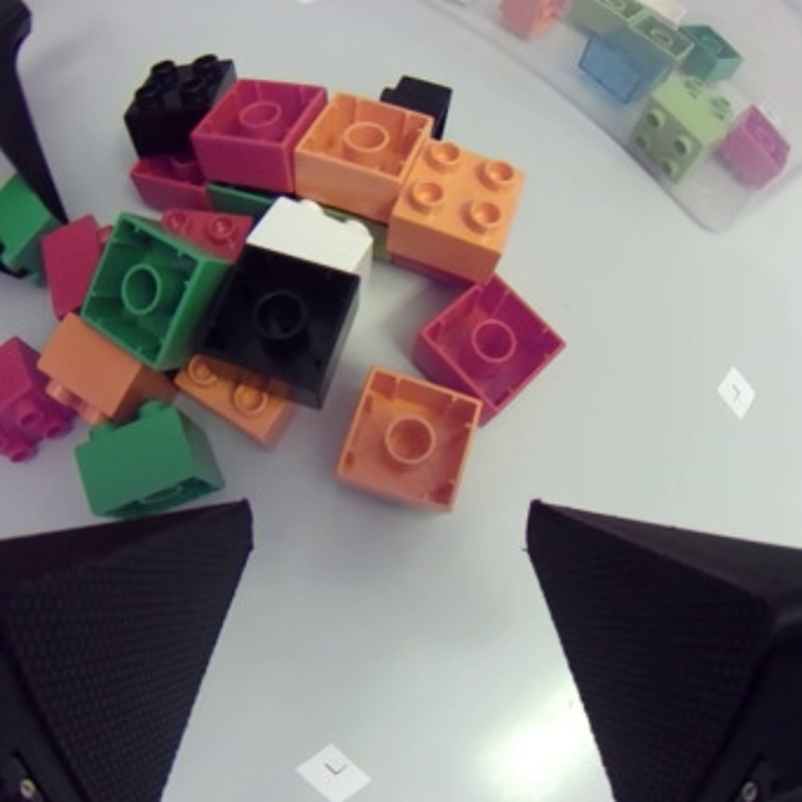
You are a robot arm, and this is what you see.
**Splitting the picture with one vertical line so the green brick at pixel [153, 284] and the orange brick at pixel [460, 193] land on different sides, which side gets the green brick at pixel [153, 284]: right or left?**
Left

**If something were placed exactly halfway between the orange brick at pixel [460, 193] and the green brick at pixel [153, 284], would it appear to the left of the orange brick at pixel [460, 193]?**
Yes

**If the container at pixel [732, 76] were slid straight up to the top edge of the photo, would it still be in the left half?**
No

